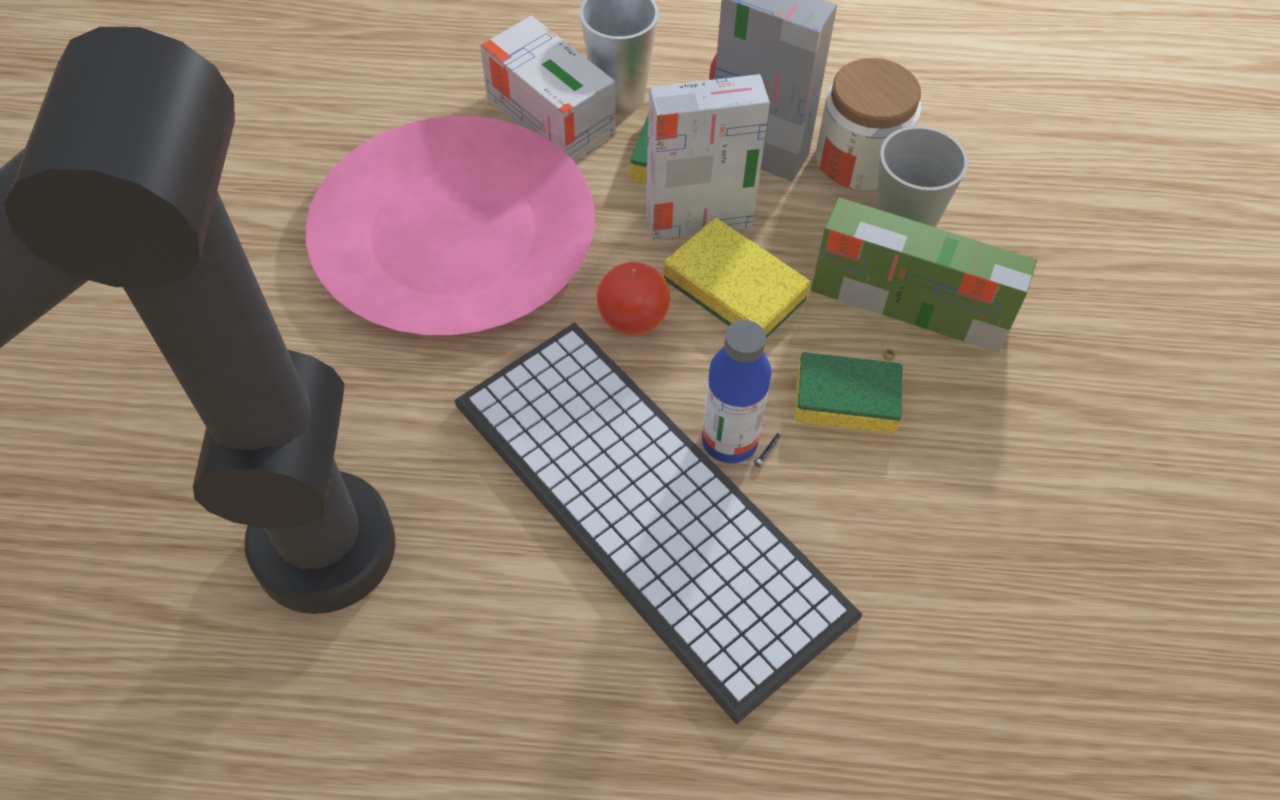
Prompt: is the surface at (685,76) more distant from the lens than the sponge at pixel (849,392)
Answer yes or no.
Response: Yes.

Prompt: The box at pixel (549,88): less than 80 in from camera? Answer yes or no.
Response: Yes.

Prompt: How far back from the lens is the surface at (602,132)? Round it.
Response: It's about 46 in away.

